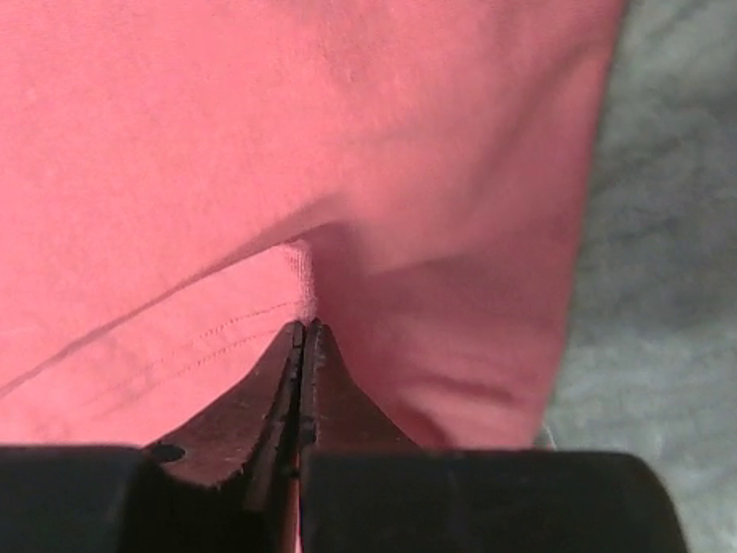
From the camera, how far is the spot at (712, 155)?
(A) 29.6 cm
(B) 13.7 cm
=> B
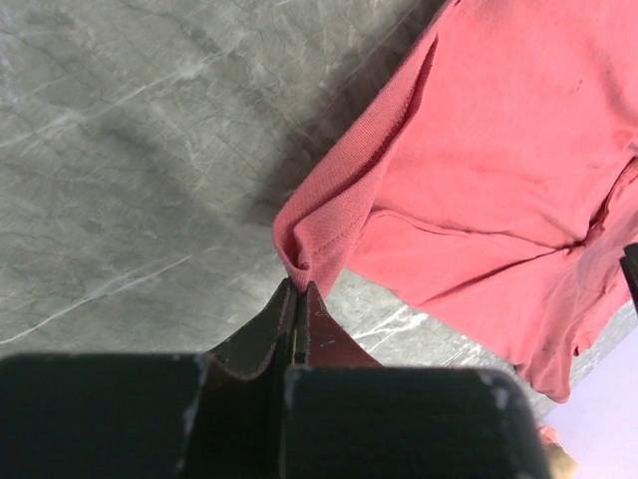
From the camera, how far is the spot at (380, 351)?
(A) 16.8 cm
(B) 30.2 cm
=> B
